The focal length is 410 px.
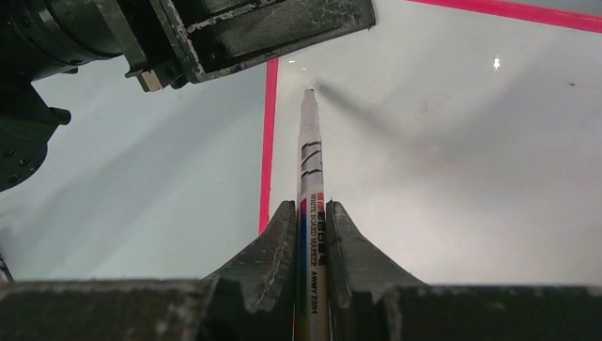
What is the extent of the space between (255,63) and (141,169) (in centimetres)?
28.4

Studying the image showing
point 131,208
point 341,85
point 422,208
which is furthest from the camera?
point 131,208

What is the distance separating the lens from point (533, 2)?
42.4 cm

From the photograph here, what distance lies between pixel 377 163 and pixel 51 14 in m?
0.169

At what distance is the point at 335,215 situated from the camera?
124 mm

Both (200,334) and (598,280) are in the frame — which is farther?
(598,280)

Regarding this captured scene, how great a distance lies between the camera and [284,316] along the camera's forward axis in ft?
0.274

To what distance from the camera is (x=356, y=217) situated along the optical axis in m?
0.233

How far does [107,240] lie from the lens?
40.5 centimetres

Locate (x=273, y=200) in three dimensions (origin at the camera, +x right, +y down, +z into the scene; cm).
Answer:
(-1.6, 1.8, 24.1)

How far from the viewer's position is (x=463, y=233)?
0.219 meters

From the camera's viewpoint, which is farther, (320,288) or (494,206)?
(494,206)

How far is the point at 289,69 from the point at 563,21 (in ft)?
0.387

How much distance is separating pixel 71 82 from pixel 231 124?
0.201 m

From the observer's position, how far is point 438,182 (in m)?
0.207

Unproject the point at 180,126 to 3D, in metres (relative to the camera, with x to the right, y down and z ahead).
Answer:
(-0.127, -0.047, 0.431)

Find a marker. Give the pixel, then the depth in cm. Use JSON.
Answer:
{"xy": [311, 162], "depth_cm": 15.3}

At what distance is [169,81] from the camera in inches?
7.04
